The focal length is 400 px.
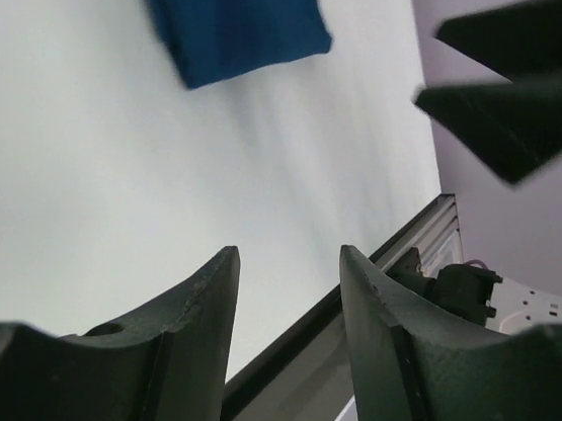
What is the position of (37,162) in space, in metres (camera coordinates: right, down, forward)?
(-0.160, -0.032, 0.263)

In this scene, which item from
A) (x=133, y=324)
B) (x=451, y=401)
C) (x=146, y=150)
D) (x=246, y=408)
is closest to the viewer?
(x=451, y=401)

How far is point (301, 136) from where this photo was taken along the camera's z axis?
1.495ft

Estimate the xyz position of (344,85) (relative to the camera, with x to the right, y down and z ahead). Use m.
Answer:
(0.085, -0.166, 0.521)

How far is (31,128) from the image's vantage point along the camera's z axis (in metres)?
0.260

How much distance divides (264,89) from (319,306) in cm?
26.1

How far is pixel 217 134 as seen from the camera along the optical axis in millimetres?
369

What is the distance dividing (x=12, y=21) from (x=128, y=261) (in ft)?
0.578

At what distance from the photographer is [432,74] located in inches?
28.84

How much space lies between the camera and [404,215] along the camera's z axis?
649 mm

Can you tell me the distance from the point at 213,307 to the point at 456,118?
193 millimetres

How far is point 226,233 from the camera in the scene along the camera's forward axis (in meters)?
0.377

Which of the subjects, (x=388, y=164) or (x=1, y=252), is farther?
(x=388, y=164)

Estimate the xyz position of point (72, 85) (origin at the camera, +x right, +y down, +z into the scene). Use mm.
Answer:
(-146, -88, 278)

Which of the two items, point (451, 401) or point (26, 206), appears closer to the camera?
point (451, 401)

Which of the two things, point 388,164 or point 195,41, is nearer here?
point 195,41

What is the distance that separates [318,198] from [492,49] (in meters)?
0.246

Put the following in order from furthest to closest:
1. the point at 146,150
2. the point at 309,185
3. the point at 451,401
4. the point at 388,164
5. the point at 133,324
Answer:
the point at 388,164
the point at 309,185
the point at 146,150
the point at 133,324
the point at 451,401

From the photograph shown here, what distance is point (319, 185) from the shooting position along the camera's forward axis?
48.2 cm

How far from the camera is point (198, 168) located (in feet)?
1.164

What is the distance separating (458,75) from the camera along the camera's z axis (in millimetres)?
707

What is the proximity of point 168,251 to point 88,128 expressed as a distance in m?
0.114

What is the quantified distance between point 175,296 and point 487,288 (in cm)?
51.0
